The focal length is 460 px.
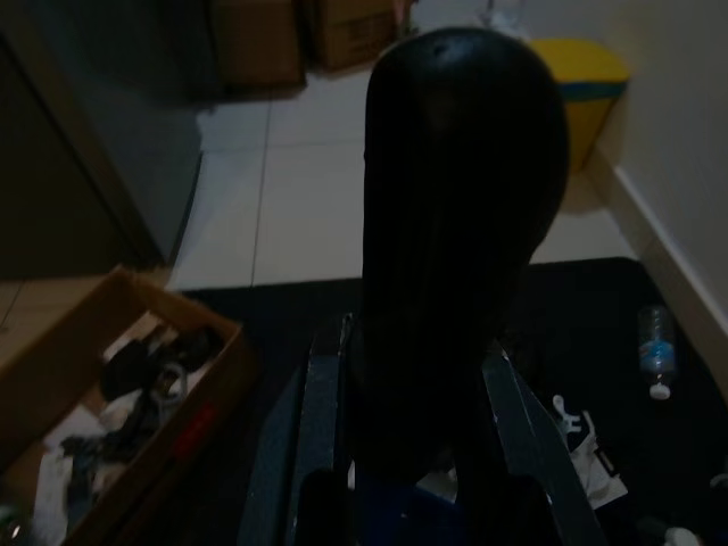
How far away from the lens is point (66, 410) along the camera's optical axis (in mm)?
648

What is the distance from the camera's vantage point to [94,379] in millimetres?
675

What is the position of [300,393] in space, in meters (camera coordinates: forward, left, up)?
(0.074, 0.011, -0.019)

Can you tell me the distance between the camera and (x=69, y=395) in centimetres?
64.3

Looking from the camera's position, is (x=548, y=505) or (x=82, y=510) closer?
(x=548, y=505)

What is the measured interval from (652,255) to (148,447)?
0.864 meters

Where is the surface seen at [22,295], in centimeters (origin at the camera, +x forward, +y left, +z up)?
(82.5, 64.0, -3.8)

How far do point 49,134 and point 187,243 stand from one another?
0.331m

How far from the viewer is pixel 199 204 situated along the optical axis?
3.199 ft

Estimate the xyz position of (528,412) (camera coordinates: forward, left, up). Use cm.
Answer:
(7.2, -2.6, -2.2)

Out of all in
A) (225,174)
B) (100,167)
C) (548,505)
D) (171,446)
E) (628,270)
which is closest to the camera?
(548,505)

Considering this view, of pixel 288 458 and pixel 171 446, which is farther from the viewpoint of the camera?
pixel 171 446

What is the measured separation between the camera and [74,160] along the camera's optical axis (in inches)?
25.49

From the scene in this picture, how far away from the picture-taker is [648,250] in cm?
83.4

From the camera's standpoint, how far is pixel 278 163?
1058mm

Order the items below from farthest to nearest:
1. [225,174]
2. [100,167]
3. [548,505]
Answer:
[225,174], [100,167], [548,505]

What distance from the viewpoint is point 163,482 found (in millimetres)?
550

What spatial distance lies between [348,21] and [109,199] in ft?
2.831

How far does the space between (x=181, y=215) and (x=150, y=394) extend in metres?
0.422

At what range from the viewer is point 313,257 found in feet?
2.885

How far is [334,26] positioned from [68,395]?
1096mm

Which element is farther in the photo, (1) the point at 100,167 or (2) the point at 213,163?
(2) the point at 213,163

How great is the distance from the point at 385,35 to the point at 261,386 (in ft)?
3.585
